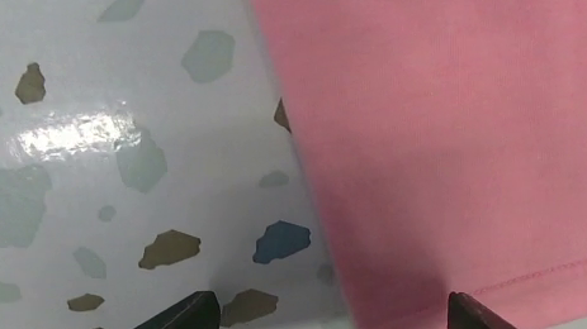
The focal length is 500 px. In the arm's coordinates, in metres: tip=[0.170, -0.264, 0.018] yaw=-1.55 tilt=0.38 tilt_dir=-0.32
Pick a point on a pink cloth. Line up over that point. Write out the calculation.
Pink cloth: pixel (520, 90)
Where the gripper would land: (327, 284)
Error right in the image ≈ 0.054 m
Error up in the image ≈ 0.060 m
Image right, in the arm's axes = (cos(yaw), sin(yaw)) = (cos(-1.55), sin(-1.55)) = (0.021, -1.000)
Image up, in the arm's axes = (-sin(yaw), cos(yaw)) = (1.000, 0.021)
Move = error right * image right + error up * image up = 0.054 * (0.021, -1.000) + 0.060 * (1.000, 0.021) = (0.061, -0.053) m
New position = tip + move = (0.170, -0.264) + (0.061, -0.053) = (0.231, -0.317) m
Distance to move = sqrt(0.061^2 + (-0.053)^2) = 0.081 m
Lined up before the move (within 0.02 m)? 0.081 >= 0.02, so no
